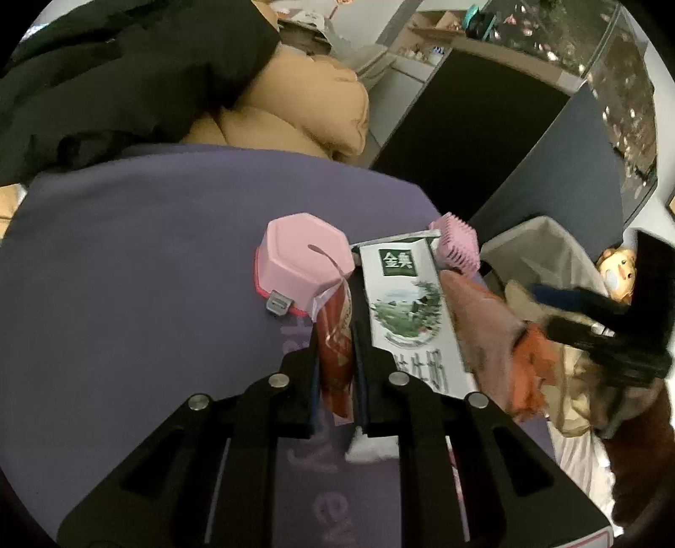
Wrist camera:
Along the camera's viewing axis, the red sachet at (335, 337) is 105 mm out.
Of the spot at (533, 316) and the spot at (495, 178), the one in front from the camera's view is the spot at (533, 316).
Between the spot at (252, 394) and the spot at (234, 247), the one more in the foreground is the spot at (252, 394).
In this image, the depth of the spot at (253, 187) is roughly 231 mm.
